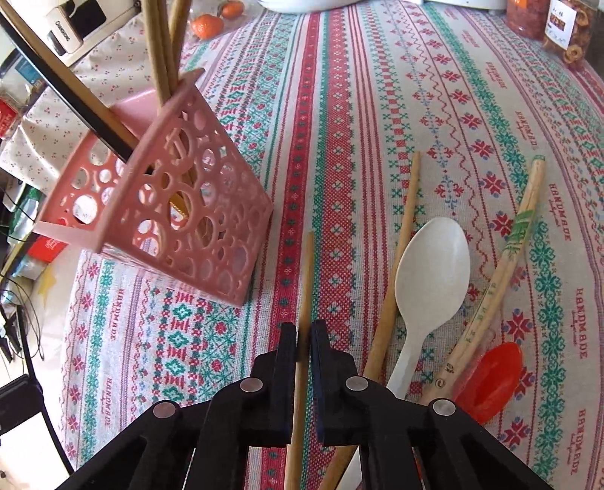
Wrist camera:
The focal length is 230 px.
[request] In three-dimensional space, how far apart are the surface at (123,64) and the surface at (102,374), in centimeters?
[reply] 57.1 centimeters
[request] Let me check the distance from the surface at (219,83) to the surface at (438,386). Answer in centimeters.
[reply] 31.2 centimeters
[request] depth from camera for the surface at (385,46)
Answer in centimeters.
[reply] 20.7 centimeters
[request] Estimate the distance that separates the surface at (385,46) and the surface at (326,302). Answer in centimeters.
[reply] 24.4 centimeters
[request] Is the separation between the surface at (123,64) and the camera under 23 centimeters? (Y/N)
[reply] N
[request] Can you tell me which is farther away, the surface at (438,386) or the surface at (102,374)?
[reply] The surface at (102,374)
[request] Give the range difference of the surface at (219,83) relative to the surface at (326,302). Answer in centimeters.
[reply] 10.1 centimeters
